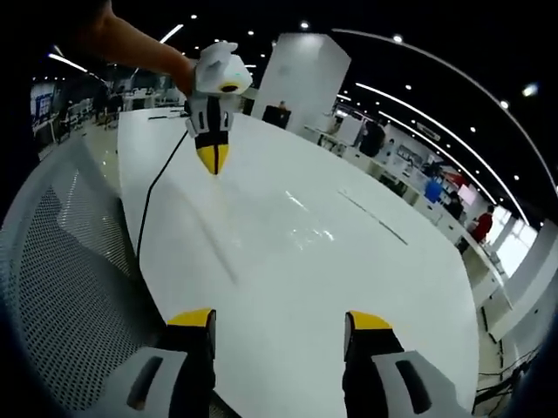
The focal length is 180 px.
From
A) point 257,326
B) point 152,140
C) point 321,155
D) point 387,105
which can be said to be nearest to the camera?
point 257,326

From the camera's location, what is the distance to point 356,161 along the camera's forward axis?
2092 millimetres

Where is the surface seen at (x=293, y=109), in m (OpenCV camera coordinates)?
(0.213, -1.677, 2.340)

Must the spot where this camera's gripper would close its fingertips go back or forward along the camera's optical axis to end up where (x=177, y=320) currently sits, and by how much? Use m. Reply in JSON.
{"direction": "back", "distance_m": 0.048}

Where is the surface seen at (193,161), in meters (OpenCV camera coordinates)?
(-0.231, -0.168, 0.446)

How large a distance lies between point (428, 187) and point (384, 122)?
3555mm

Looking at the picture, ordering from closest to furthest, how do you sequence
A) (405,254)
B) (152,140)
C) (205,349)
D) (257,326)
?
1. (205,349)
2. (257,326)
3. (405,254)
4. (152,140)

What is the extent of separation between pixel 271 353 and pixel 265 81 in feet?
9.68

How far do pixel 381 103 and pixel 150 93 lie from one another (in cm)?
608.5

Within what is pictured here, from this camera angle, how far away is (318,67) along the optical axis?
201.0 cm

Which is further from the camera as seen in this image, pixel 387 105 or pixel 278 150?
pixel 387 105

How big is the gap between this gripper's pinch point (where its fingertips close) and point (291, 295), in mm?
113

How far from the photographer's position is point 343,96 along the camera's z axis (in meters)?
4.14

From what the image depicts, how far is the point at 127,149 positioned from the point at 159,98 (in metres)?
4.56

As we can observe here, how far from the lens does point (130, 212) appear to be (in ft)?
0.78

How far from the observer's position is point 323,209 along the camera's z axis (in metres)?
0.46

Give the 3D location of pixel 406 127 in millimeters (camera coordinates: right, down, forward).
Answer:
(3669, -2745, 3823)

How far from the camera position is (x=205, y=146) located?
24.6 cm

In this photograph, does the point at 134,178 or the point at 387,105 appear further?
the point at 387,105

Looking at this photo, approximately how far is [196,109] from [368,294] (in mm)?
403

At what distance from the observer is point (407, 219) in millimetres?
693

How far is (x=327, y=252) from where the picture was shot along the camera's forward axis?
0.33 meters

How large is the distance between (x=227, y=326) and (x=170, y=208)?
221 millimetres

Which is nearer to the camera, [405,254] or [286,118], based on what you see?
[405,254]

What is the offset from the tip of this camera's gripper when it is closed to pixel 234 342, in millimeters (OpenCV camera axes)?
(-57, 71, 33)

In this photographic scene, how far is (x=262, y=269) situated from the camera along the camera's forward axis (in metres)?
0.25

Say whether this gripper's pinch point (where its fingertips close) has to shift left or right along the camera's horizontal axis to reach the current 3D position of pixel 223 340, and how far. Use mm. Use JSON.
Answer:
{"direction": "left", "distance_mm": 69}
